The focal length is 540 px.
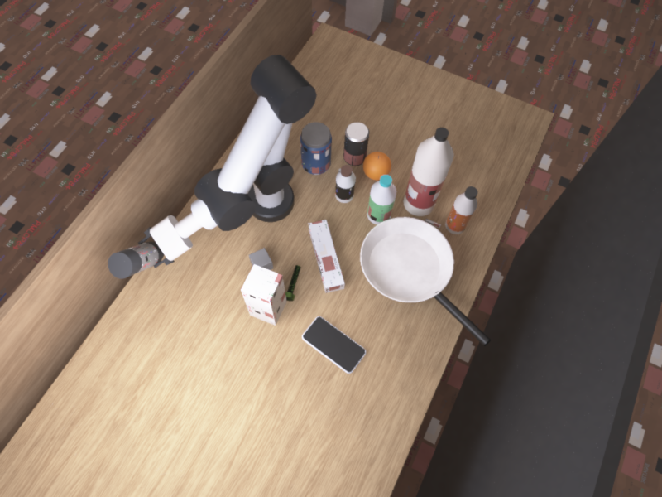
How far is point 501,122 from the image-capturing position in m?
1.624

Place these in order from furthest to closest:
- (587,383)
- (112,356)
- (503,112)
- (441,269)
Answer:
(503,112) > (441,269) > (112,356) > (587,383)

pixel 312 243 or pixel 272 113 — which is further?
pixel 312 243

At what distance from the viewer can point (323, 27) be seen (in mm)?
1780

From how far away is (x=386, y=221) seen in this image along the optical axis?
141.6 centimetres

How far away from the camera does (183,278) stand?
1383mm

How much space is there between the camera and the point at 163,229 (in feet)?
4.129

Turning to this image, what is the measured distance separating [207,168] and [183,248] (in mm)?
413

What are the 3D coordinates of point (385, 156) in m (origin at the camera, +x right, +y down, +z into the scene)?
(0.150, -0.252, 1.477)

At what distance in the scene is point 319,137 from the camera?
1416 mm

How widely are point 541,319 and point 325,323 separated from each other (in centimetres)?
54.5

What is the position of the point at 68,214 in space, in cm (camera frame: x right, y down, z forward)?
(-118.6, -15.1, 241.8)

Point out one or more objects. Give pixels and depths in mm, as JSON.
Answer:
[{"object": "jar", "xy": [315, 148], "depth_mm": 1418}, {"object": "bottle", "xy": [381, 200], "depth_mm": 1351}, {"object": "box", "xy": [264, 294], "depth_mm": 1180}]

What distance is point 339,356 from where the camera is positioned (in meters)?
1.295

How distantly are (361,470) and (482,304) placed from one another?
4.098 feet

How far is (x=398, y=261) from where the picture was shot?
1.412 meters

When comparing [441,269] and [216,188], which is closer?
[216,188]

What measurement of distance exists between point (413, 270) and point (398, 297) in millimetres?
93
